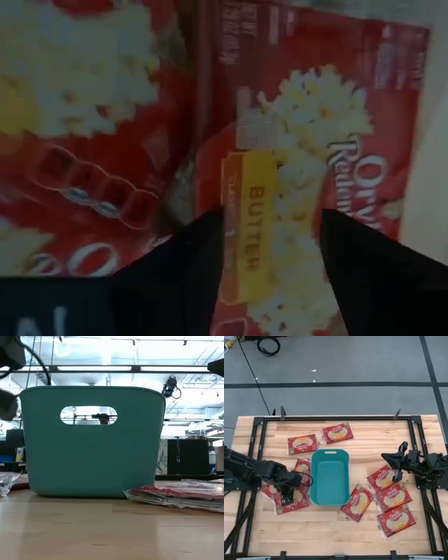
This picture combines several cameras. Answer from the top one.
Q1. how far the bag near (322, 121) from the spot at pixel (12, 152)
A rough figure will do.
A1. 114 mm.

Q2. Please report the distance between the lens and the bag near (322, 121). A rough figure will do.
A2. 123 mm.

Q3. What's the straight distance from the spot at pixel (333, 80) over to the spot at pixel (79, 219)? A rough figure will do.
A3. 114 mm.

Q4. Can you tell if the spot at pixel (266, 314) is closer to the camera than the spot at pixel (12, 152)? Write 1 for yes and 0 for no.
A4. 0

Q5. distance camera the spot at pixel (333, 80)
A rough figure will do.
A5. 121 mm.

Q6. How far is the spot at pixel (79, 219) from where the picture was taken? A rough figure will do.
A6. 117 mm.

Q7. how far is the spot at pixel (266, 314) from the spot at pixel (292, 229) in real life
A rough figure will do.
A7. 42 mm.

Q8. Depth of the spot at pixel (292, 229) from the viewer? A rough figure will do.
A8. 130 mm.

